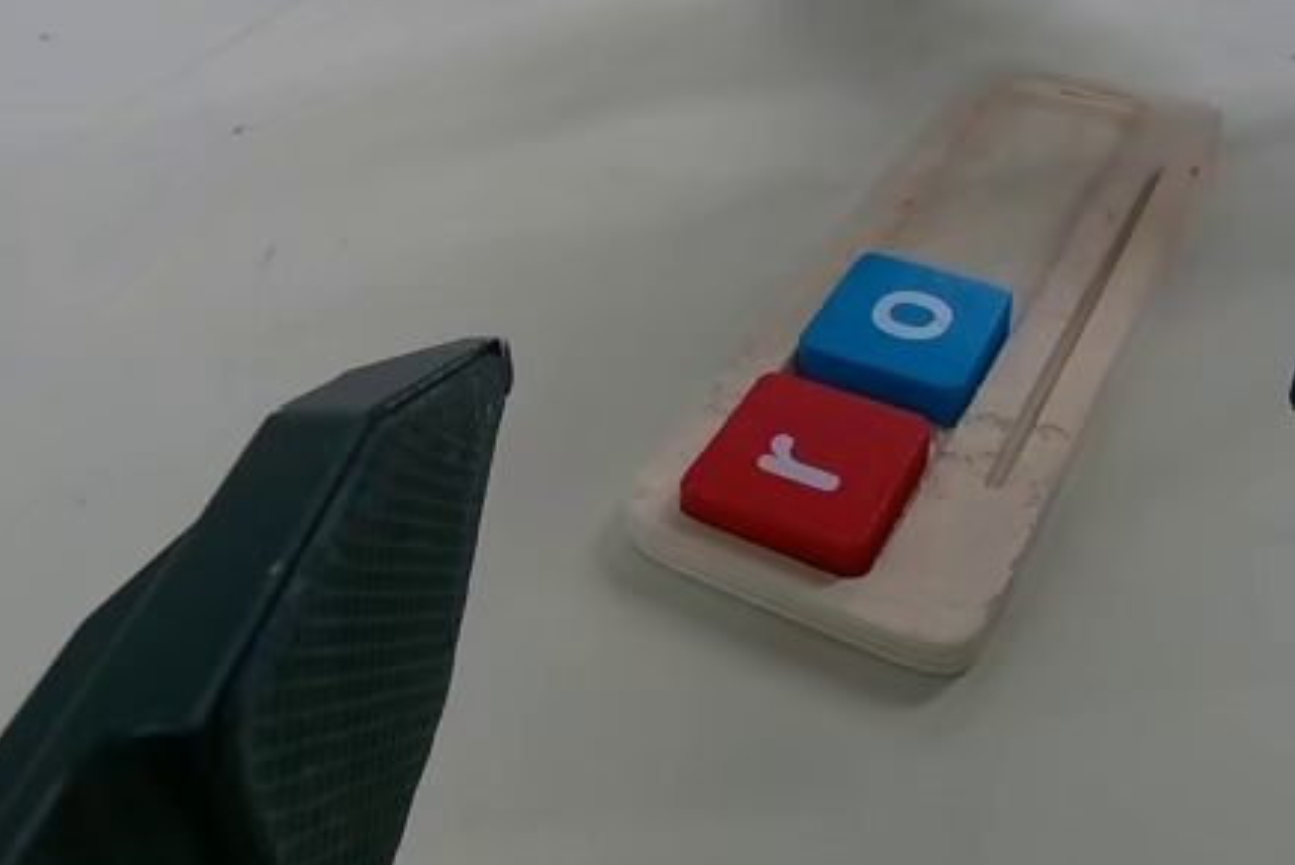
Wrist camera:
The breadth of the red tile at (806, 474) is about 3.4 cm.
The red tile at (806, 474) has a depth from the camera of 19.2 cm.
